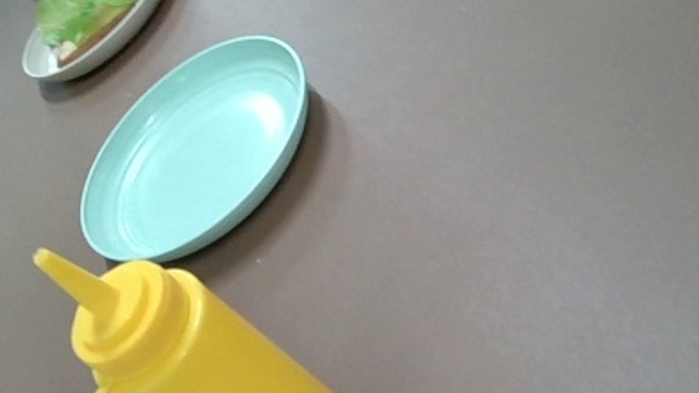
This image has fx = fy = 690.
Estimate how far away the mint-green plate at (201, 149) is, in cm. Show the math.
Real size ≈ 19.3 cm
Edges: (98, 252), (295, 55)
Size in pixels = √((295 − 98)² + (252 − 55)²) = 279 px
Depth = focal length × real size / size in pixels = 690 × 19.3 / 279 = 47.7 cm
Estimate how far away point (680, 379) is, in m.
0.26
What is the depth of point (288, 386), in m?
0.25
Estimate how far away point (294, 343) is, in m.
0.37
